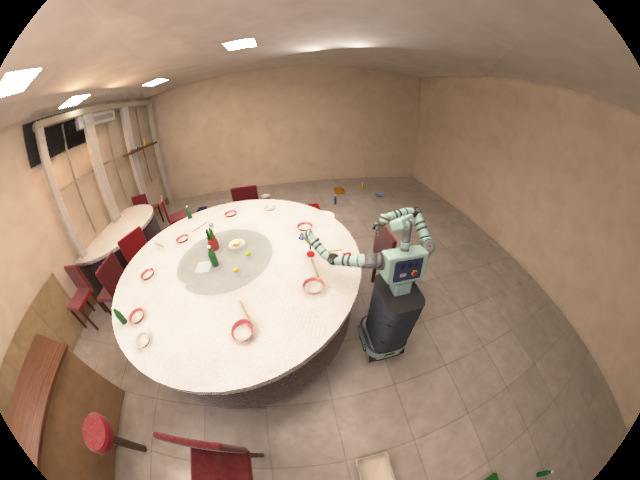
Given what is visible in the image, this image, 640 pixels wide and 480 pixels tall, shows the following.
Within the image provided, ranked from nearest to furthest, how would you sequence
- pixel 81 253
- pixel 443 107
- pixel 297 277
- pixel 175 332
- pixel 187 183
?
pixel 175 332
pixel 297 277
pixel 81 253
pixel 443 107
pixel 187 183

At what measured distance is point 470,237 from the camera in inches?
141.27

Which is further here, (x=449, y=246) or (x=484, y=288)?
(x=449, y=246)

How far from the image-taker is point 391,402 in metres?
1.519

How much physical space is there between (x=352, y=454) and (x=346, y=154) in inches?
243.33

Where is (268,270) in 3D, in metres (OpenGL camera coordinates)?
(-0.440, -0.261, -1.826)

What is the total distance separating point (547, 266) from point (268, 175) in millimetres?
6650

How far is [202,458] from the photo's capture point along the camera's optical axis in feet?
2.484

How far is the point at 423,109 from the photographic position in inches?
197.13

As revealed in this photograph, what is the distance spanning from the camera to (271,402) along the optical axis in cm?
139.6

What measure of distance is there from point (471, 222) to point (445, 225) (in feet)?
2.705

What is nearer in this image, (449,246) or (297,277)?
(297,277)

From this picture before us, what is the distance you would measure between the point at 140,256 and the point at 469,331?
3.994 meters

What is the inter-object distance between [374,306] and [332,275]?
437mm

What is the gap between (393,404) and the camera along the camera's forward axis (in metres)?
1.500

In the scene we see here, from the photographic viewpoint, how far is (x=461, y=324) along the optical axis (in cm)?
211.6

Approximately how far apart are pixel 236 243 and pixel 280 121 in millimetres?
4176

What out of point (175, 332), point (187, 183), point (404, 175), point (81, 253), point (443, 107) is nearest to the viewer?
point (175, 332)

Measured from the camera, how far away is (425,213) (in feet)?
14.324

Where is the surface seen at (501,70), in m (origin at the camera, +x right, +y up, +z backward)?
(2.978, 2.781, -1.908)

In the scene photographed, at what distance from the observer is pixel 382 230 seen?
217.3 centimetres

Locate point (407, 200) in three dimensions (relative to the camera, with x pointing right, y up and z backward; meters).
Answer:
(2.091, 0.944, -4.900)

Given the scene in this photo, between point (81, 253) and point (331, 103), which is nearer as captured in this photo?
point (81, 253)
